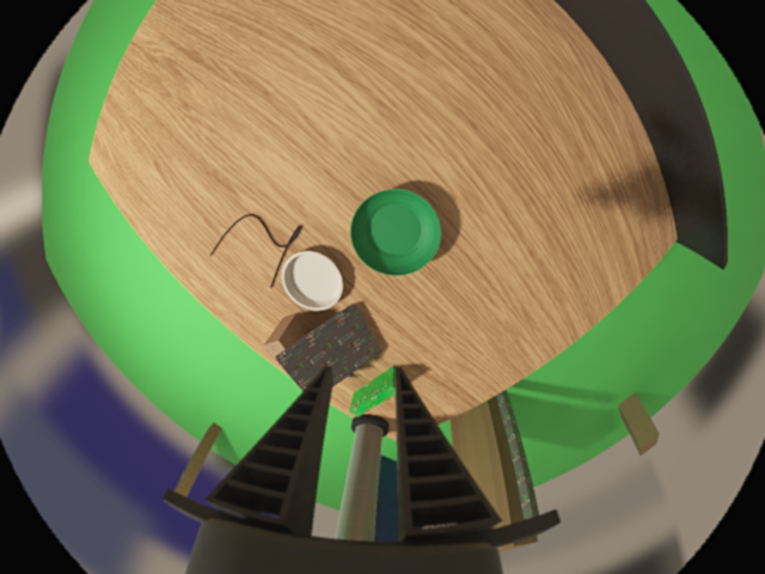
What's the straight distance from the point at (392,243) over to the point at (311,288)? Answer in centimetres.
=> 14.5
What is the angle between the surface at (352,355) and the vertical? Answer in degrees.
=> 53
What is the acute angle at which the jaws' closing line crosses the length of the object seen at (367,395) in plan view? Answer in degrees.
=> 49
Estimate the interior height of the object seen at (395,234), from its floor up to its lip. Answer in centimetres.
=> 2.2
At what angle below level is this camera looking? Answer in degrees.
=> 62
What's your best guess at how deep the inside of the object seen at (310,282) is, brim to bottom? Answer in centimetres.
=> 1.3
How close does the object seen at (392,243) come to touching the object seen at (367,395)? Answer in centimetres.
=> 18.8
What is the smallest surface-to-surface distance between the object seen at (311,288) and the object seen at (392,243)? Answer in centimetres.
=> 4.2
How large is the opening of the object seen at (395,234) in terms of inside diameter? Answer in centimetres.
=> 11.0
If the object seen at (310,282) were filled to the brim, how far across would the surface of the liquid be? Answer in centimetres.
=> 8.8
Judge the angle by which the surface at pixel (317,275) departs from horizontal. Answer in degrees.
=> 0
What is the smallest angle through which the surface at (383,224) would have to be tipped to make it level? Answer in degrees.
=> 0
